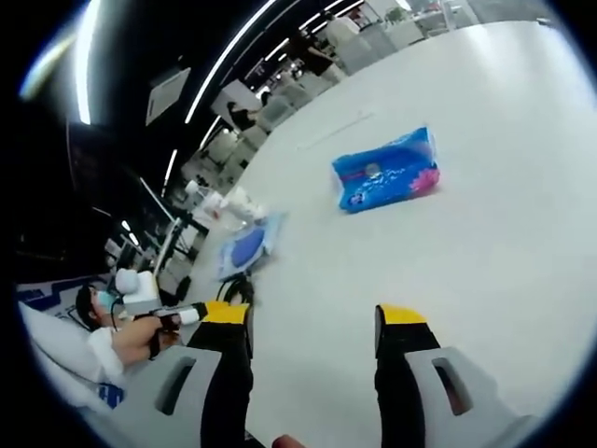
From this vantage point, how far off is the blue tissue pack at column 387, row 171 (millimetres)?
222 mm
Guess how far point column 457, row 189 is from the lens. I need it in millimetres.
150 mm
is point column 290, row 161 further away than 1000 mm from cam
Nope
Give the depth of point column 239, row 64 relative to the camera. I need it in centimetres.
366.1 cm
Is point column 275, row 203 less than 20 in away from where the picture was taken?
Yep
